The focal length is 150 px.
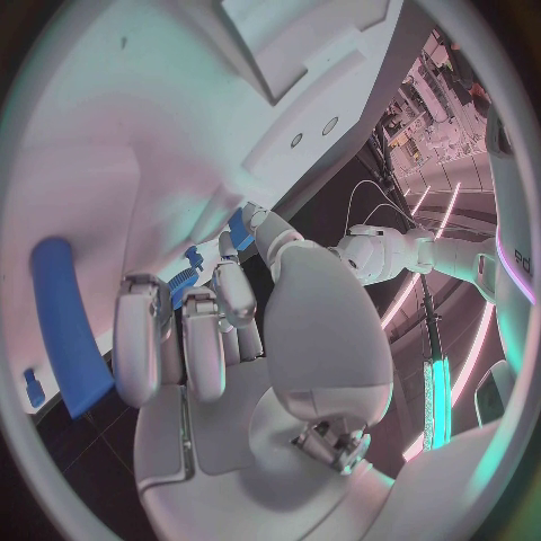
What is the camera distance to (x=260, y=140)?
0.088 metres

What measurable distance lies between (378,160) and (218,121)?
2.493ft

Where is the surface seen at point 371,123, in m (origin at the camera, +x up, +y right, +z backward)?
(0.272, 0.244, -0.236)

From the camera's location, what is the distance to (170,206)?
7.5 centimetres

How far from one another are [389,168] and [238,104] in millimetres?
710

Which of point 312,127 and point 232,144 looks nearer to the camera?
point 232,144

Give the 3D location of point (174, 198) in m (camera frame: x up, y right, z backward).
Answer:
(0.032, -0.052, -0.073)

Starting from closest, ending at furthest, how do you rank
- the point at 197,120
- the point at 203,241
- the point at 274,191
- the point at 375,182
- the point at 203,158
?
1. the point at 197,120
2. the point at 203,158
3. the point at 203,241
4. the point at 274,191
5. the point at 375,182

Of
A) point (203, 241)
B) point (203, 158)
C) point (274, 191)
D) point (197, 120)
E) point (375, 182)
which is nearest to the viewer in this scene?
point (197, 120)

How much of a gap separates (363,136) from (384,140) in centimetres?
24.0

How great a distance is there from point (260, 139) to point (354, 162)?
657 millimetres

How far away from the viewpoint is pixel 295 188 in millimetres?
274

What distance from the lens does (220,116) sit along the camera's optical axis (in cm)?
5.4

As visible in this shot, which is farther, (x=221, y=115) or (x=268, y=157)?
(x=268, y=157)

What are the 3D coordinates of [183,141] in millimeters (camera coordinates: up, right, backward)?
(45, -36, -51)

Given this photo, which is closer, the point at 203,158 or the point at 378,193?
the point at 203,158

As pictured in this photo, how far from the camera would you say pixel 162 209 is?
0.071 metres

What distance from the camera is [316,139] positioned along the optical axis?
12.4 centimetres

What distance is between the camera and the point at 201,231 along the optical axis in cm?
11.6

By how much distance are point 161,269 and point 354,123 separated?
303 mm

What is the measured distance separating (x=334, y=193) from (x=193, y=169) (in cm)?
65.5

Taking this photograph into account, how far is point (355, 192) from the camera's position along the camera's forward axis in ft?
1.836

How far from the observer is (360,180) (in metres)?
0.541
